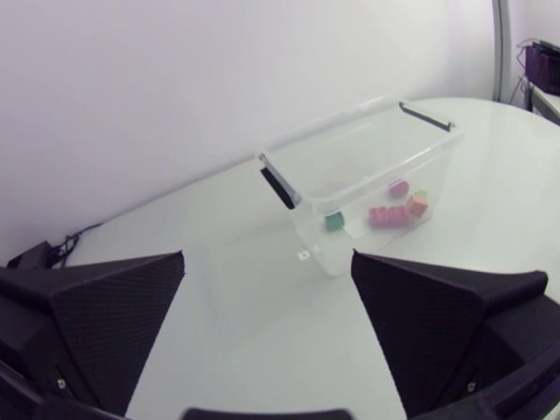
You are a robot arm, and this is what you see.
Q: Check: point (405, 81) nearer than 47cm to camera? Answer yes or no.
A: No
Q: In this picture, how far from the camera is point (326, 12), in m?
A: Roughly 0.543m.
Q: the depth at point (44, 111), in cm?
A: Depth: 41.5cm.
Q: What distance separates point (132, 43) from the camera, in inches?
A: I'd estimate 17.0in.
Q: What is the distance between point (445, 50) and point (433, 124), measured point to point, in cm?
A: Estimated: 72.9cm.
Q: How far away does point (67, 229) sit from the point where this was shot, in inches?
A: It's roughly 24.2in from the lens.
